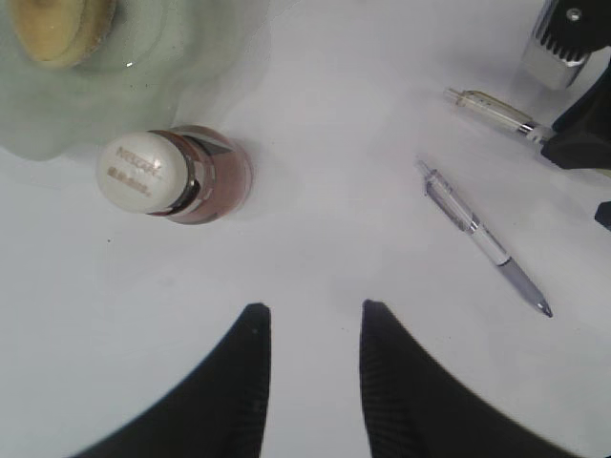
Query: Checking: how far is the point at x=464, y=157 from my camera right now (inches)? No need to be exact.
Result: Depth: 14 in.
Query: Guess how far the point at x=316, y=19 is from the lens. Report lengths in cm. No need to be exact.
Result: Roughly 34 cm.
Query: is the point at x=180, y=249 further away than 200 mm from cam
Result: Yep
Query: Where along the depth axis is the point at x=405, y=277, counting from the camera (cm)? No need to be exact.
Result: It's about 35 cm away.
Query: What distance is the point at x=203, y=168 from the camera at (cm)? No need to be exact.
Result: 21 cm, roughly.
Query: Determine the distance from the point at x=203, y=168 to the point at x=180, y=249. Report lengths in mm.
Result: The distance is about 149 mm.
